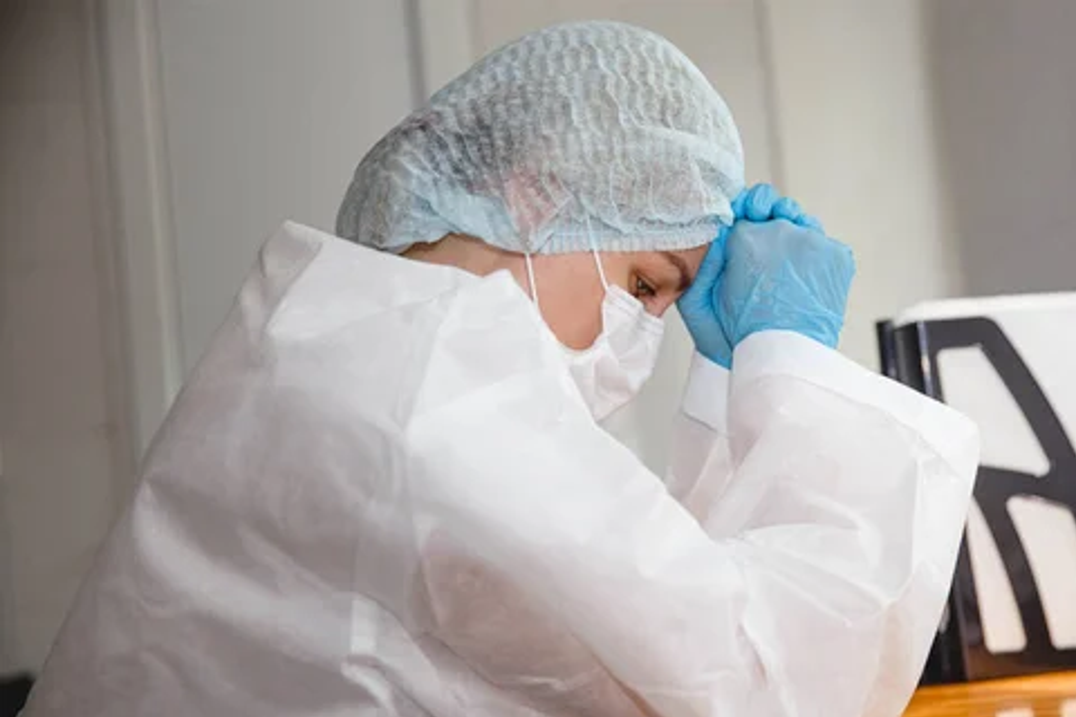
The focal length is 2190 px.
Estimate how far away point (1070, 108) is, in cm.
180.8
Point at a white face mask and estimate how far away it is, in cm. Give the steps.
Position in the image: (613, 348)
Opposite edges: (595, 252), (617, 408)
Apparent size = √((617 - 595)² + (408 - 252)²) = 158 px
Actual size ≈ 10.3 cm
Depth = focal length · actual size / apparent size = 2190 · 10.3 / 158 = 142.8 cm
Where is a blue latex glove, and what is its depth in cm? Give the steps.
Position in the image: (713, 265)
Opposite edges: (693, 341), (774, 189)
Apparent size = √((774 - 693)² + (341 - 189)²) = 172 px
Actual size ≈ 11.6 cm
Depth = focal length · actual size / apparent size = 2190 · 11.6 / 172 = 147.7 cm
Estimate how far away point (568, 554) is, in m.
1.121
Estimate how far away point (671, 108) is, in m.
1.403
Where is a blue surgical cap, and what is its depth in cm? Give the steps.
Position in the image: (557, 153)
Opposite edges: (350, 184), (736, 126)
Apparent size = √((736 - 350)² + (184 - 126)²) = 390 px
Actual size ≈ 24.6 cm
Depth = focal length · actual size / apparent size = 2190 · 24.6 / 390 = 138.1 cm
